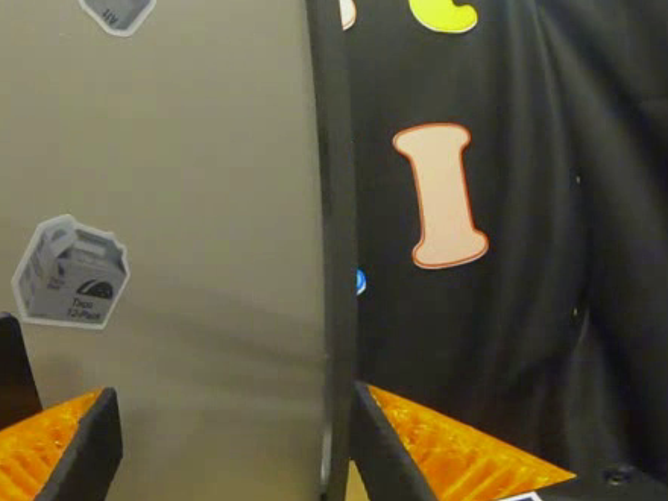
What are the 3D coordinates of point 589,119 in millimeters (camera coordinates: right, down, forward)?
(573, -291, 904)

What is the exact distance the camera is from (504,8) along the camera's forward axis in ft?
3.339

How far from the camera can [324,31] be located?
25.5 centimetres

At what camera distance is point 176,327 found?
0.927ft

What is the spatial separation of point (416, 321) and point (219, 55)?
813 mm

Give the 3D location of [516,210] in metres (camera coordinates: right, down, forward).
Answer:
(0.411, -0.088, 1.012)

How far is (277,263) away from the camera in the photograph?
283 millimetres

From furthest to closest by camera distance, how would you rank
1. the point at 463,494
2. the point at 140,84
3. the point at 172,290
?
1. the point at 172,290
2. the point at 140,84
3. the point at 463,494

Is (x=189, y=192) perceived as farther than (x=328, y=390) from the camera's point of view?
No

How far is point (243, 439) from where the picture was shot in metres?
0.319

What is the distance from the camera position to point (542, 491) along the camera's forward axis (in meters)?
0.084

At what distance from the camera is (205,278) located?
0.909ft

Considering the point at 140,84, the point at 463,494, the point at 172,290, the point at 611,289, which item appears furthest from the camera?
the point at 611,289

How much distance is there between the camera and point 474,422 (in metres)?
1.048

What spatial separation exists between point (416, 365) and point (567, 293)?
1.264 feet

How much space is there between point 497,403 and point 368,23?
1002mm

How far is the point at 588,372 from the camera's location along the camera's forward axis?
37.66 inches

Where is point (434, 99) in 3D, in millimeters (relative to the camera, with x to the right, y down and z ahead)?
(226, -351, 956)

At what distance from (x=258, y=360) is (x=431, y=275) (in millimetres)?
711

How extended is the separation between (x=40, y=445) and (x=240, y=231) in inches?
7.44

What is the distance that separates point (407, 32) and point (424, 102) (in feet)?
0.602

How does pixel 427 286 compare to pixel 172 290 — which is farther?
pixel 427 286
